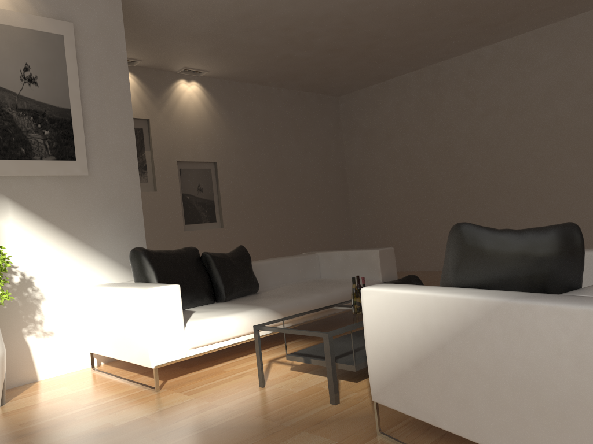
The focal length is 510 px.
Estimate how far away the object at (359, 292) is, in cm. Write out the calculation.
Edge pixels: (358, 275), (360, 310)
True size ~ 25.8 cm
Apparent size = sqrt((360 - 358)**2 + (310 - 275)**2) = 35 px
Distance from the camera = focal length * true size / apparent size = 510 * 25.8 / 35 = 375.9 cm
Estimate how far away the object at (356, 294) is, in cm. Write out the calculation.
Edge pixels: (356, 276), (356, 313)
True size ~ 26.8 cm
Apparent size = 313 - 276 = 37 px
Distance from the camera = focal length * true size / apparent size = 510 * 26.8 / 37 = 369.4 cm
